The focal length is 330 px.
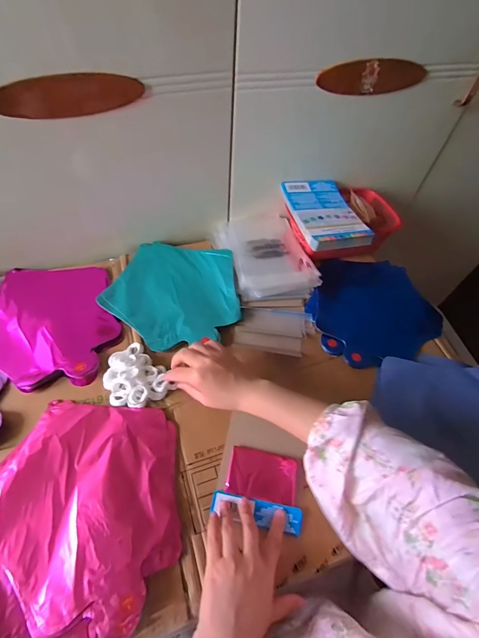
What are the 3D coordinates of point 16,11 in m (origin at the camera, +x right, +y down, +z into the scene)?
(-0.360, -0.496, 0.532)

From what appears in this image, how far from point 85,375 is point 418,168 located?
0.817 m

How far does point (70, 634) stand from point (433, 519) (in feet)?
1.266

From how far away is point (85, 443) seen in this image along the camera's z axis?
446mm

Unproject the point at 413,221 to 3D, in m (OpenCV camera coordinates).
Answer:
(0.679, -0.380, 1.288)

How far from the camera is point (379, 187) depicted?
830 millimetres

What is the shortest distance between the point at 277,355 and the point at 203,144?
446 millimetres

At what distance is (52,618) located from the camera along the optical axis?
34.9 cm

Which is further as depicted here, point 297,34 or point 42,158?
point 297,34

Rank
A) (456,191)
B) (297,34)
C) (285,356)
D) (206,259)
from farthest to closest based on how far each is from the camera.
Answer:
(456,191) > (297,34) > (206,259) > (285,356)

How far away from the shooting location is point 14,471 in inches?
16.67

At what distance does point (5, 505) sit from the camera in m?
0.404

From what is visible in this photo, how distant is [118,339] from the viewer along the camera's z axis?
0.551 meters

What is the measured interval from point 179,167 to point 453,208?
953 mm

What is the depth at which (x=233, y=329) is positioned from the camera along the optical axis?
1.866 ft

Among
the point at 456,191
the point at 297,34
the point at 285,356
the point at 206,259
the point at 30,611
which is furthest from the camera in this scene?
the point at 456,191

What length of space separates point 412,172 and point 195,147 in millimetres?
503

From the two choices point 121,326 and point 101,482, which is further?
point 121,326

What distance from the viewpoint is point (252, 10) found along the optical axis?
29.75 inches

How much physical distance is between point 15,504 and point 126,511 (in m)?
0.136

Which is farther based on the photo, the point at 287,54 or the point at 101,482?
the point at 287,54

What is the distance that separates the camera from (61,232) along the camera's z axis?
622 millimetres

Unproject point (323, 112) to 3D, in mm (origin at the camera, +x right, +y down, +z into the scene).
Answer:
(194, -478, 762)
